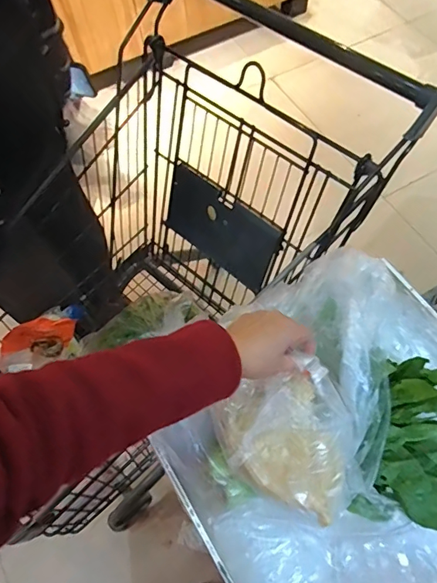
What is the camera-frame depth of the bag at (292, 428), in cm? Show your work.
Edge pixels: (259, 380), (331, 523)
Physical size parallel to the image plane ≈ 17.5 cm
Apparent size = √((331 - 259)² + (523 - 380)²) = 160 px
Focal length ≈ 460 px
Distance from the camera = focal length × physical size / apparent size = 460 × 17.5 / 160 = 50.3 cm
